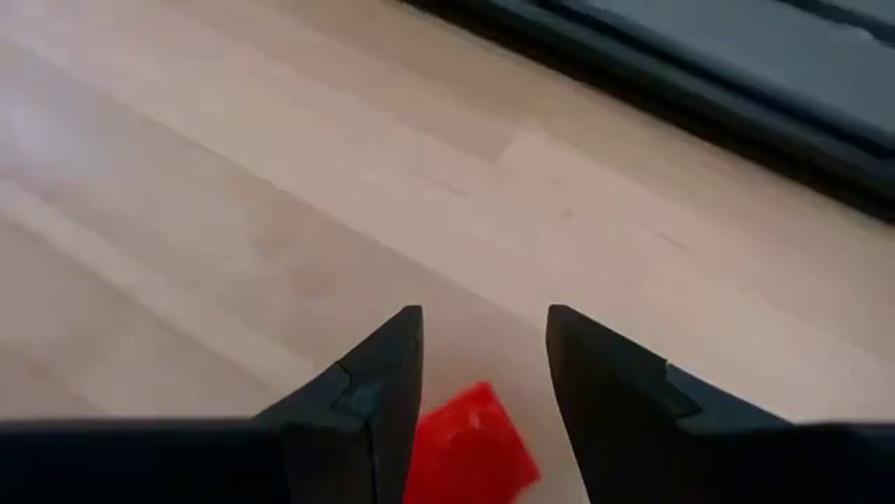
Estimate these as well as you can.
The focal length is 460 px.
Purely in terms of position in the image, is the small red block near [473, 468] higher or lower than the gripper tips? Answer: lower
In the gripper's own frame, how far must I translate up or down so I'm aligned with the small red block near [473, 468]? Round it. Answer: down: 0.05 metres
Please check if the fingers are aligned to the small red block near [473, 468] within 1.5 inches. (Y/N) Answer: N
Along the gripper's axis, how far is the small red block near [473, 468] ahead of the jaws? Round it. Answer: around 0.01 metres
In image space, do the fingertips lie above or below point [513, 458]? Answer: above
